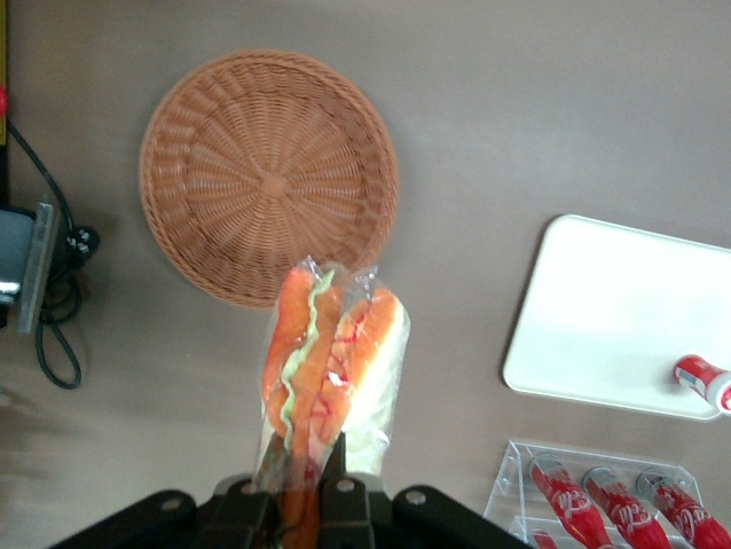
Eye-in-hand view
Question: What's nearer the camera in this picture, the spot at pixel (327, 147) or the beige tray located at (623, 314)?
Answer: the spot at pixel (327, 147)

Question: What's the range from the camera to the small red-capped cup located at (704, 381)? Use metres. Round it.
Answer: 0.63 m

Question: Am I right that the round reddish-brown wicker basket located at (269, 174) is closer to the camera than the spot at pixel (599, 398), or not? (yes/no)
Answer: yes

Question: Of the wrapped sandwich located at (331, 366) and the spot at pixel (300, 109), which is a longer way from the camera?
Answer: the spot at pixel (300, 109)

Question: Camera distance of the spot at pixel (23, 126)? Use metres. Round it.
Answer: 0.52 m

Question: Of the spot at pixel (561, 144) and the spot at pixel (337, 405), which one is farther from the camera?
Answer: the spot at pixel (561, 144)

